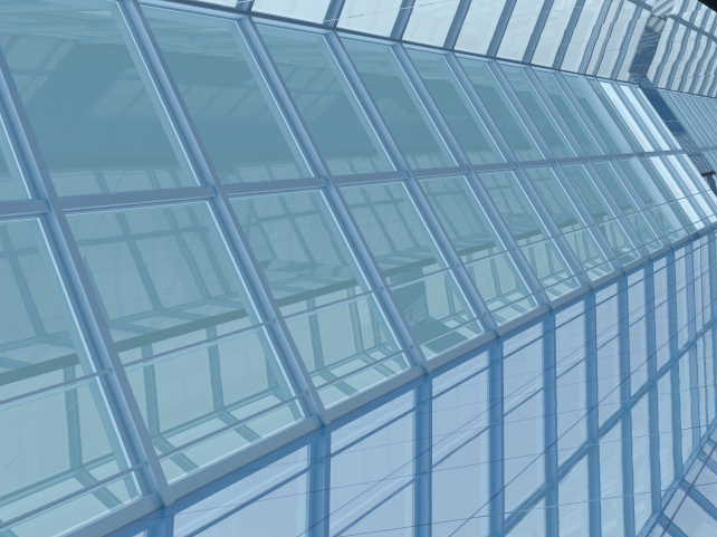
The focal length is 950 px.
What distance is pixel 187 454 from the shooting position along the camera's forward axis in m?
49.0

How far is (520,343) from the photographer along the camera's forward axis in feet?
36.0

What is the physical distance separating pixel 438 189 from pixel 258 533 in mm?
30565

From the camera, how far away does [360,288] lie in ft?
130

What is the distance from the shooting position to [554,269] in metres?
32.7

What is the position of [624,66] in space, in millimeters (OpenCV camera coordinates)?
(6309, -4593, 21851)

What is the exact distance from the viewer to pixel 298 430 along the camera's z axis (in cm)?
872

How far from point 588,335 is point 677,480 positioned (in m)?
5.79

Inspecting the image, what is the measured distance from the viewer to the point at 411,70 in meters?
14.8

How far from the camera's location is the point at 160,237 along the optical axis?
48800mm

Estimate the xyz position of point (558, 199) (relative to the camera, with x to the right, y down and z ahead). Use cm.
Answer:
(702, -233, 3370)

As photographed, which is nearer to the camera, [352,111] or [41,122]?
[352,111]

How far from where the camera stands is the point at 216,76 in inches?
1825

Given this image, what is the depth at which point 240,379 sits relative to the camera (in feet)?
151

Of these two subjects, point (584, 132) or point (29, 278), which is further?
point (29, 278)

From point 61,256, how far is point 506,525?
175 inches

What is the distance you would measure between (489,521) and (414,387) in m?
5.22

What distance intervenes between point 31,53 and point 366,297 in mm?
26376

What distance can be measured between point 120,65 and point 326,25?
40.2m

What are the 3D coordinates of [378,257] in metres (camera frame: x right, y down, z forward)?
(0.77, -0.49, 38.46)

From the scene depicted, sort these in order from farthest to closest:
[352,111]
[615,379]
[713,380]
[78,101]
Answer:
[78,101] > [352,111] > [615,379] > [713,380]

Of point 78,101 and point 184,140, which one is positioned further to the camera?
point 78,101

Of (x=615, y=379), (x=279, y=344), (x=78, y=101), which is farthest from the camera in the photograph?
(x=78, y=101)
